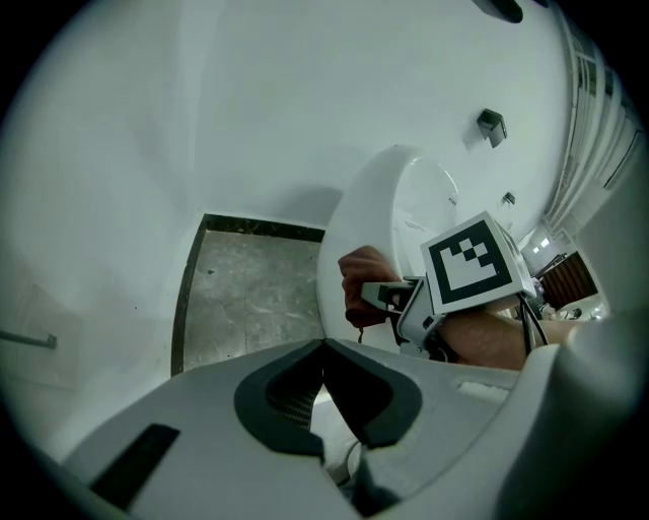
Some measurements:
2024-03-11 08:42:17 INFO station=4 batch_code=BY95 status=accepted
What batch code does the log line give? BY95
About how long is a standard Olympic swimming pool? 50 meters
From the camera, how far is the spot at pixel 238,159 (cm)? 43.5 cm
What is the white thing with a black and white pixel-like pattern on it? It is a white block carrying a square printed marker, attached to a handheld device.
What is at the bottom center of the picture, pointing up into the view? It is a pair of black gripper fingers.
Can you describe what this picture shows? A wide-angle view over black gripper fingers shows a white-walled room with a glossy white fixture, a gray floor patch with a dark border, and a person's arm and hand beside a device with a square black and white marker.
please estimate depth for the spot at pixel 384,243
In cm, please. 27.9 cm
whats closer to the camera the spot at pixel 194,254 or the spot @ 390,218 the spot @ 390,218
